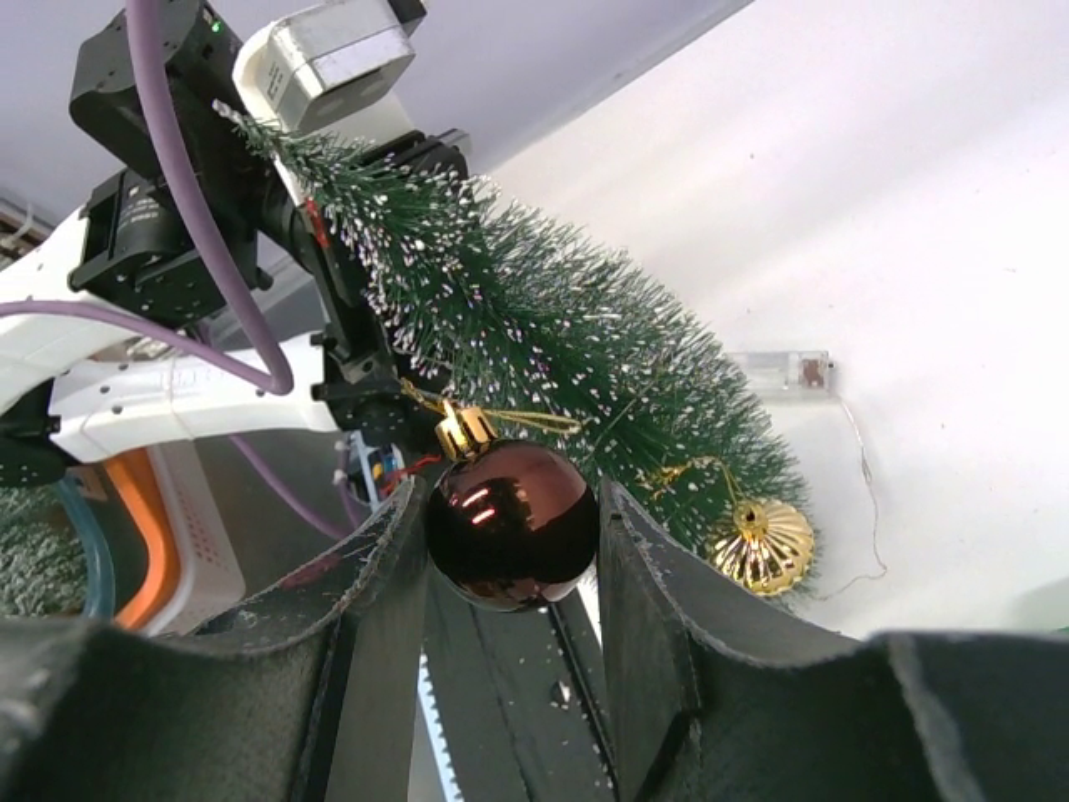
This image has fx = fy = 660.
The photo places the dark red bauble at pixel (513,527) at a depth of 0.125 m.
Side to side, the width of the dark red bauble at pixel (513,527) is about 0.035 m.
